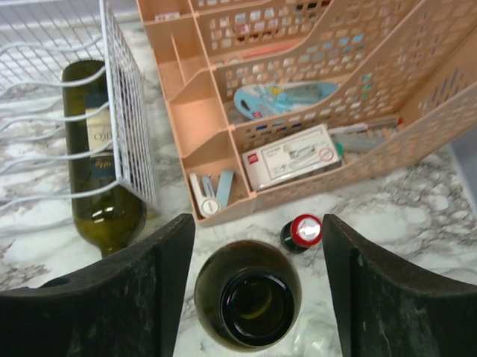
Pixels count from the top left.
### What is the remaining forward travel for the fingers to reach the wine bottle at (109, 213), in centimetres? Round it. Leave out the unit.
11

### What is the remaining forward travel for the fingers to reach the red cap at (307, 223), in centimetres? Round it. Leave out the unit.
11

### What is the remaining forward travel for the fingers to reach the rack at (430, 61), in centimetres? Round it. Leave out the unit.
25

